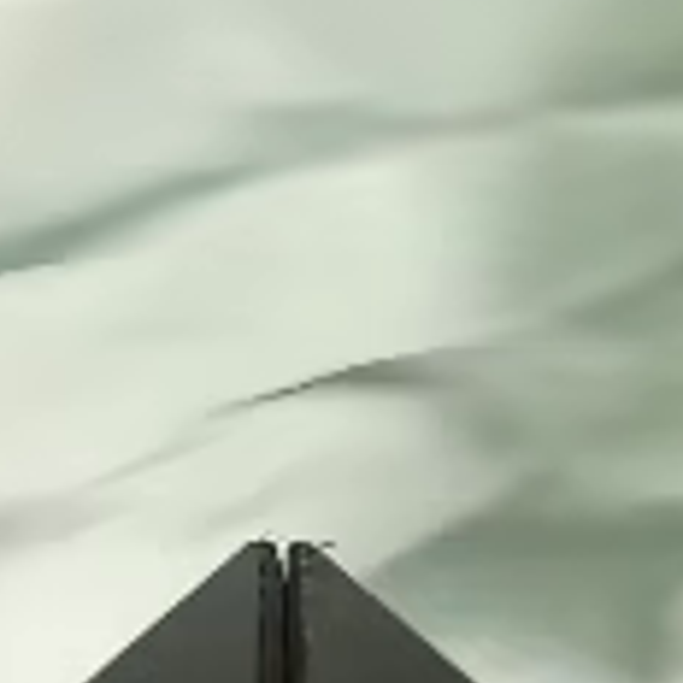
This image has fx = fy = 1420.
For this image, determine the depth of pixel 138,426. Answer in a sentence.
It's roughly 29.2 cm from the lens.
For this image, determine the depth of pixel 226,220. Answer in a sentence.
It's roughly 29.5 cm from the lens.
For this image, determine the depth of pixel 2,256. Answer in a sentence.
It's roughly 26.4 cm from the lens.
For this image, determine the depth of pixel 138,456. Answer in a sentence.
It's roughly 29.4 cm from the lens.
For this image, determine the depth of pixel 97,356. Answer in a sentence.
It's roughly 28.3 cm from the lens.
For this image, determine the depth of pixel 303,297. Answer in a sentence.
It's roughly 31.3 cm from the lens.
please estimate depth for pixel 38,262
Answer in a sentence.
Its depth is about 26.9 cm.
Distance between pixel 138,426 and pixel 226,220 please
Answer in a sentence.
It comes to 4.7 cm.
